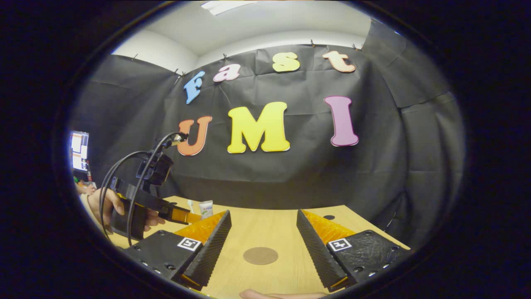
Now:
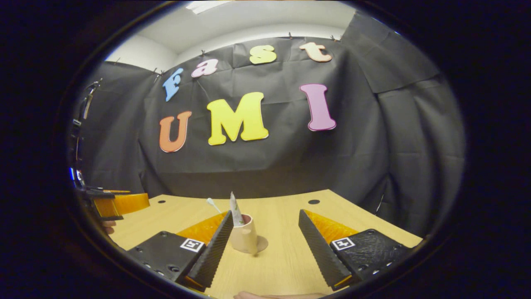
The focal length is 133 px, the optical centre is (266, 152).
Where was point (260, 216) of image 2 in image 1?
[273, 228]
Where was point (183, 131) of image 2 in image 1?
[202, 136]
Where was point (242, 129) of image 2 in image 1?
[262, 139]
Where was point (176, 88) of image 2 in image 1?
[197, 91]
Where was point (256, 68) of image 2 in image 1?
[279, 76]
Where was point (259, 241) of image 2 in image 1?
[269, 251]
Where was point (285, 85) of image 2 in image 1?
[308, 96]
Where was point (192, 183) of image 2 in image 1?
[207, 189]
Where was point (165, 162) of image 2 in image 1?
[182, 165]
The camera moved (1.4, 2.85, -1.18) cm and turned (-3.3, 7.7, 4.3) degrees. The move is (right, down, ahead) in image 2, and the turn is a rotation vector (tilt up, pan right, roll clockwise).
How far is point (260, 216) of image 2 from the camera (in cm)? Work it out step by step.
In image 1: (273, 228)
Lens distortion: too large to triangulate
Depth by eye ≈ 46.7 cm
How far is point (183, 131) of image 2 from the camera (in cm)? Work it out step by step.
In image 1: (202, 136)
Lens distortion: too large to triangulate
Depth by eye ≈ 71.5 cm
